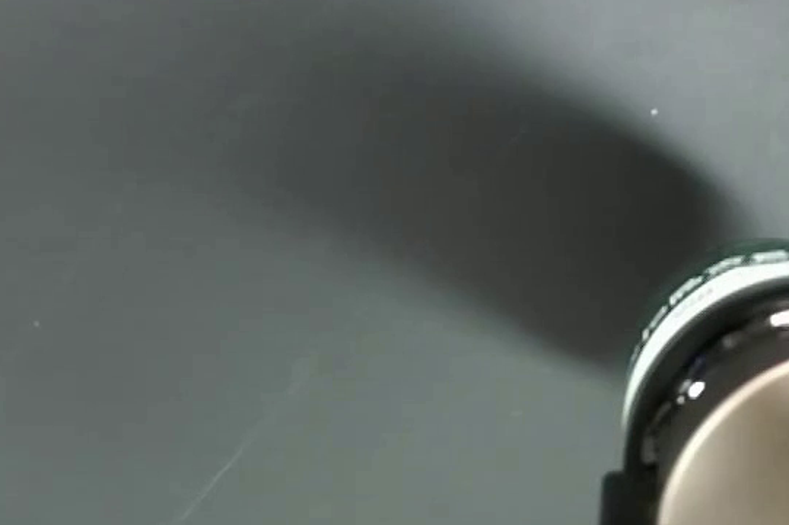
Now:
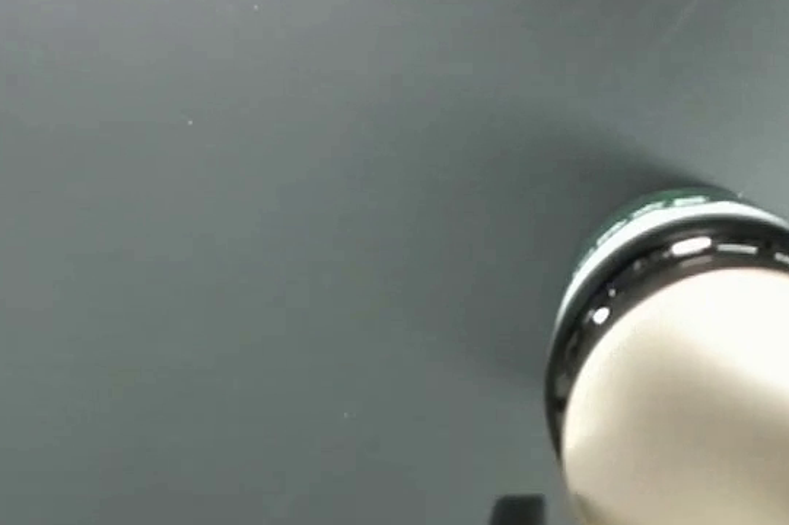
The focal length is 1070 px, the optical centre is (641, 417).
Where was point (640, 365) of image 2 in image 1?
moved
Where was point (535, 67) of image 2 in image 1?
out of view
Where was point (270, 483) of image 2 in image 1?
out of view
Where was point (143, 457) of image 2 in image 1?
out of view
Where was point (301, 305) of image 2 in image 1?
out of view
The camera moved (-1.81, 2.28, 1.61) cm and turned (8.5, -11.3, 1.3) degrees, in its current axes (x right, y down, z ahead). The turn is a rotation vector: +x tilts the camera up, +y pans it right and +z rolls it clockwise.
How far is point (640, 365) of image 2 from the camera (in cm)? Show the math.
In image 1: it moved, so can't triangulate
Depth: about 16.5 cm
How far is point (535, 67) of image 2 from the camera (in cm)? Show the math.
In image 1: out of view, so can't triangulate
Depth: about 25.7 cm
